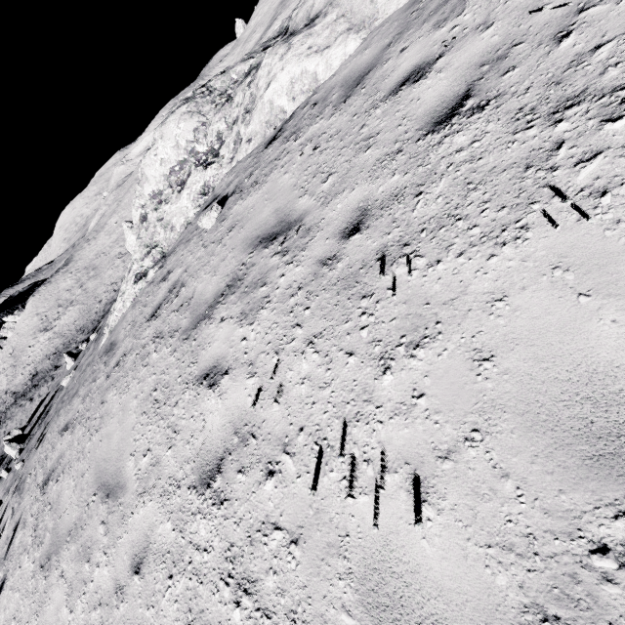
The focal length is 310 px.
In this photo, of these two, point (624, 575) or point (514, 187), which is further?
point (514, 187)

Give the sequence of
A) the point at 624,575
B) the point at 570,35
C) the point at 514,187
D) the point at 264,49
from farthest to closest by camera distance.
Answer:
the point at 264,49 > the point at 570,35 > the point at 514,187 > the point at 624,575

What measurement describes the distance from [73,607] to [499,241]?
19.9ft

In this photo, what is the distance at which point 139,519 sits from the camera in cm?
361

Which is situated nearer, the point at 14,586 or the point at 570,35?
the point at 570,35

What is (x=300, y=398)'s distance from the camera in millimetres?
2658

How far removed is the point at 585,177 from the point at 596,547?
6.39 feet

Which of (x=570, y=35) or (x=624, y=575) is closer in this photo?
(x=624, y=575)

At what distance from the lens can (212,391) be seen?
3551 mm

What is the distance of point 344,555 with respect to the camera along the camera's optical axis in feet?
6.50

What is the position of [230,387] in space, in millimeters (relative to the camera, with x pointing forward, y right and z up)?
(3350, -874, -801)

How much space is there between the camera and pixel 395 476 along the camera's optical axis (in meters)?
1.95

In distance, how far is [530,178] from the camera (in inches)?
83.2

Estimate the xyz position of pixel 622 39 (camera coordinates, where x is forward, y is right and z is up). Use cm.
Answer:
(210, 209, 184)

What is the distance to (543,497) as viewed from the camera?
148cm

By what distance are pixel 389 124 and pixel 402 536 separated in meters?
3.80

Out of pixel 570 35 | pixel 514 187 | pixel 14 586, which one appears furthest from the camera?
pixel 14 586

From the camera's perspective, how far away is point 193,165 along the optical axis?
28.0ft

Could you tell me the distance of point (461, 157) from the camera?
259 cm

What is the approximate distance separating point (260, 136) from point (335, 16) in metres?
2.52

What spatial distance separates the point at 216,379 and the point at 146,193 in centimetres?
816

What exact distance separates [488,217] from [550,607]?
6.99 feet

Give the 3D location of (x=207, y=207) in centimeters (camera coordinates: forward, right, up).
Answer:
(736, -247, 247)
